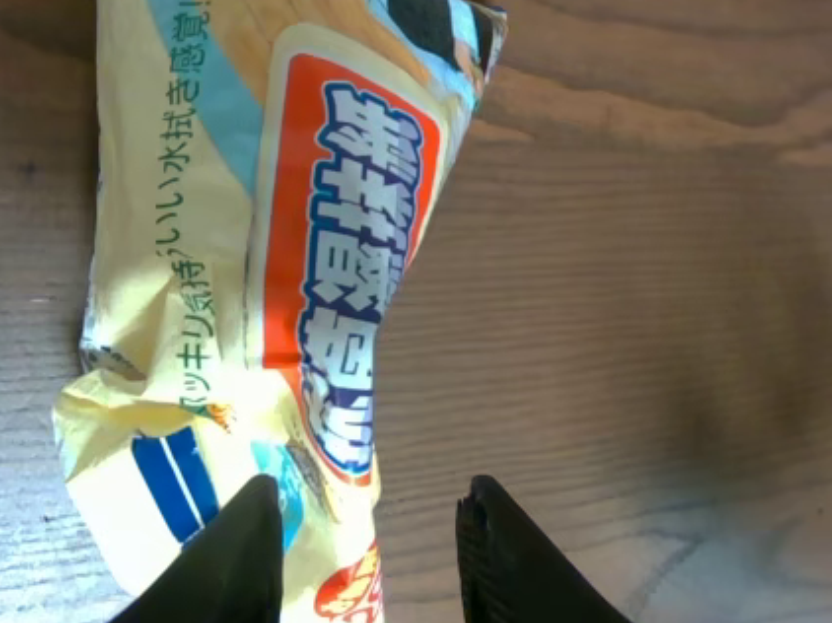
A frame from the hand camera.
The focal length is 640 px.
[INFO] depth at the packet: 12.9 centimetres
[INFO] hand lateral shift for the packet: left by 1.3 centimetres
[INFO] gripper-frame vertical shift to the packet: up by 5.7 centimetres
